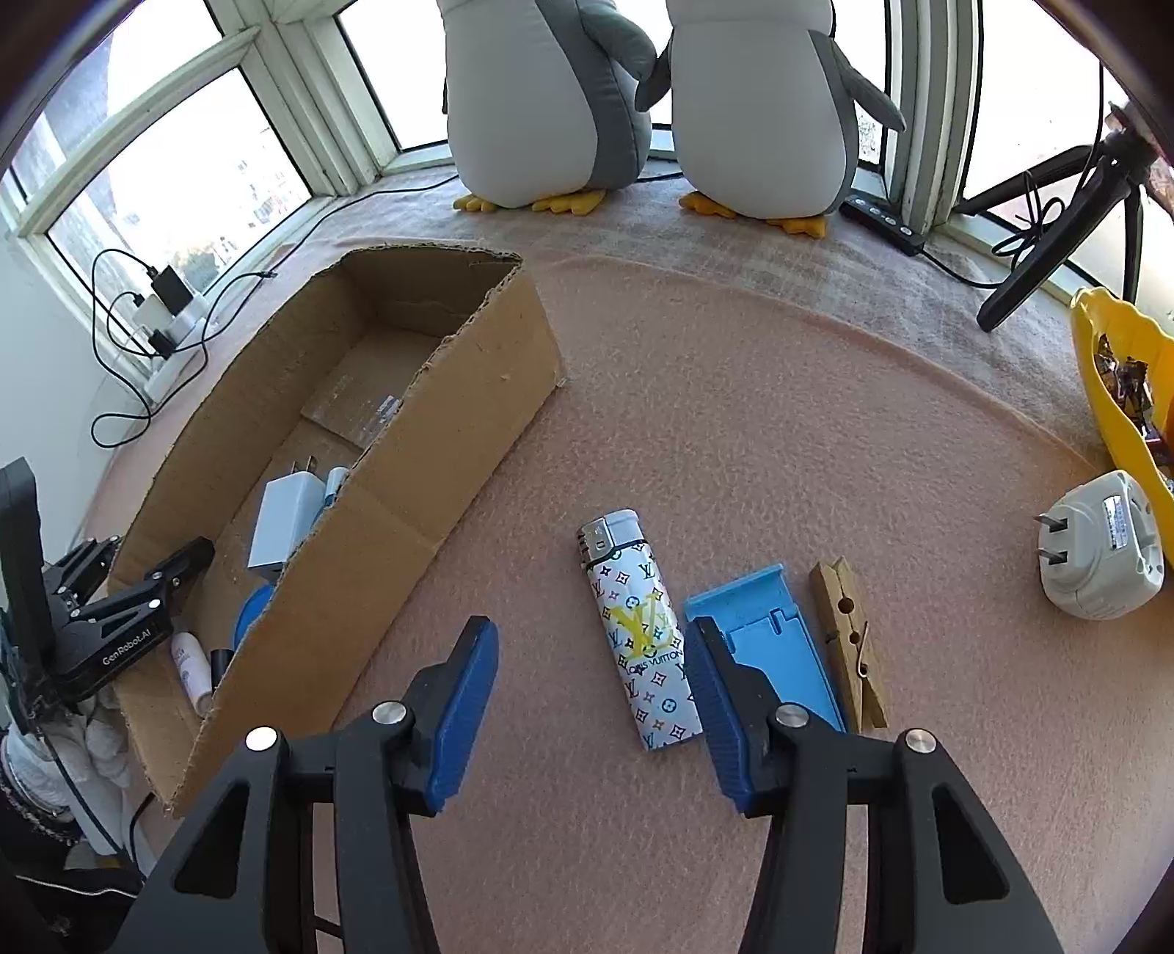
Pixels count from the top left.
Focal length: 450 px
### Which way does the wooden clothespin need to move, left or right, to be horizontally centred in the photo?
left

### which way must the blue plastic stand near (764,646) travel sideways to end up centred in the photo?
left

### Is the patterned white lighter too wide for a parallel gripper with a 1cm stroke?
yep

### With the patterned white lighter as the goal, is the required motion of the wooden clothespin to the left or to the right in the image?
left

